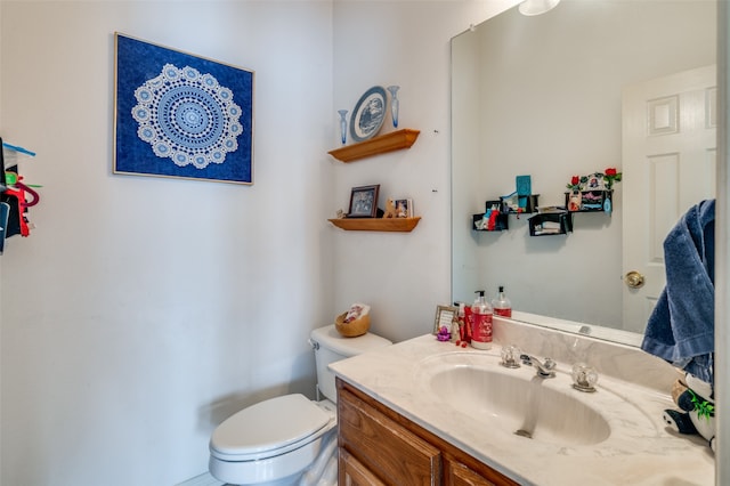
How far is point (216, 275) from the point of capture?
5.22ft

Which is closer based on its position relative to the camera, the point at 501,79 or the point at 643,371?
the point at 643,371

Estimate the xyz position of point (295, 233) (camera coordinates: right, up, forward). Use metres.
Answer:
(-0.37, 0.05, 1.82)

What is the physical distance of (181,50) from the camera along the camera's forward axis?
148 centimetres

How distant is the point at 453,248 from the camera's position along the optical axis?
1.33 meters

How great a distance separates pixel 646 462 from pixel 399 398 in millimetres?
460

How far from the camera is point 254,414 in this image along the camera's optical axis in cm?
137

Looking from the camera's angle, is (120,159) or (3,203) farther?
(120,159)

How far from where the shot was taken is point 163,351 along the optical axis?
1.47 metres

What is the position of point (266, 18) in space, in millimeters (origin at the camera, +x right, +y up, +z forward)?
(-500, 1137, 1722)

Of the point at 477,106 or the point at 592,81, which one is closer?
the point at 592,81

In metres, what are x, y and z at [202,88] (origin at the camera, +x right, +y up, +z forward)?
(-0.73, 0.70, 1.54)

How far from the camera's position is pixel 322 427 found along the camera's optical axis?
4.28 ft

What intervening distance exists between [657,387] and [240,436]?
1273 mm

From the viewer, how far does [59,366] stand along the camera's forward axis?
1275mm

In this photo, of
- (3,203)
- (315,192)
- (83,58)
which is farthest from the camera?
(315,192)

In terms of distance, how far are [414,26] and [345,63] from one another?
0.52m

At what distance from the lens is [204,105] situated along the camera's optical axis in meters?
1.54

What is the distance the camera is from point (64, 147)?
1.27m

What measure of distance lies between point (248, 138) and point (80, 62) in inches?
25.7

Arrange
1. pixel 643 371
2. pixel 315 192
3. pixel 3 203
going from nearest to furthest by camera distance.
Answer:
pixel 643 371 → pixel 3 203 → pixel 315 192

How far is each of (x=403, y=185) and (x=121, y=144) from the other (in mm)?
1161

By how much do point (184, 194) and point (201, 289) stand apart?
0.43m
